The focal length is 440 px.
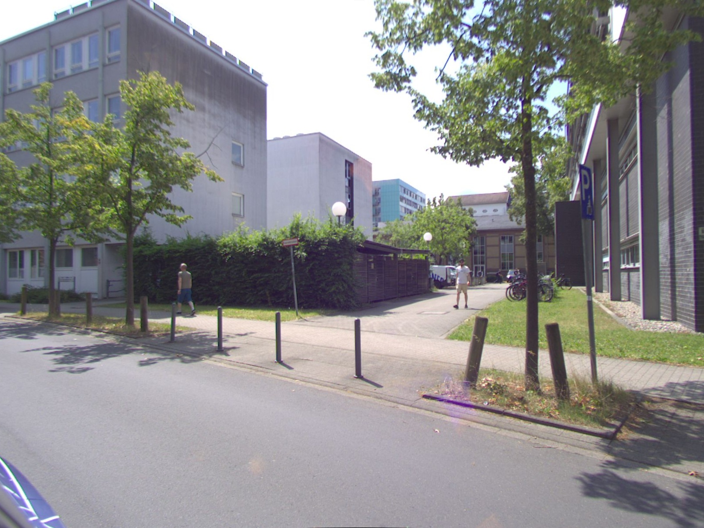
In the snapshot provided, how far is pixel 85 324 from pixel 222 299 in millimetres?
6121

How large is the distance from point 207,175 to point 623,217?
1696cm

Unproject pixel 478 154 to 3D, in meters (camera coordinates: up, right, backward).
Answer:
(1.31, 1.56, -5.39)

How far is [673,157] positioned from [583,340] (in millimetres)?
6004

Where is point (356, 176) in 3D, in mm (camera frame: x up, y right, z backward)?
(10103, 571, -52112)

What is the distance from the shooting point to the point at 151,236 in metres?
24.6

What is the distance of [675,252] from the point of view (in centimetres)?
1110

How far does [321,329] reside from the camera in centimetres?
1085

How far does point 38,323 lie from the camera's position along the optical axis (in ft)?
43.8

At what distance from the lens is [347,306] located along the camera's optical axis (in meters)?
16.4

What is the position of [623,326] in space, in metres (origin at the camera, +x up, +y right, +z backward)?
(-1.39, 6.19, -9.89)

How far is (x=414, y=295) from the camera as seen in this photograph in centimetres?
2546

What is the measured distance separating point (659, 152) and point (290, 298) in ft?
40.6

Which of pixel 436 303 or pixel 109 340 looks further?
pixel 436 303

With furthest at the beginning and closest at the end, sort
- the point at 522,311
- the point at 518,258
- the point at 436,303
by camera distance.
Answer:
the point at 518,258, the point at 436,303, the point at 522,311

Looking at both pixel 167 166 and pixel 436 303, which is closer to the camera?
pixel 167 166

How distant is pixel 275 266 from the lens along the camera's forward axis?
17.1m

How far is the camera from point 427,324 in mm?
11270

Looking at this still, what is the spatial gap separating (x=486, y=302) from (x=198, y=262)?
40.4 feet

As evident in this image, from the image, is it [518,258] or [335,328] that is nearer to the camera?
[335,328]

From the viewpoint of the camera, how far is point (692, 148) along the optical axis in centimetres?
955

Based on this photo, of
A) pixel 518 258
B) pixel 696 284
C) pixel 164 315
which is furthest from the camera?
pixel 518 258

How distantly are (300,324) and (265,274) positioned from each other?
5.84m
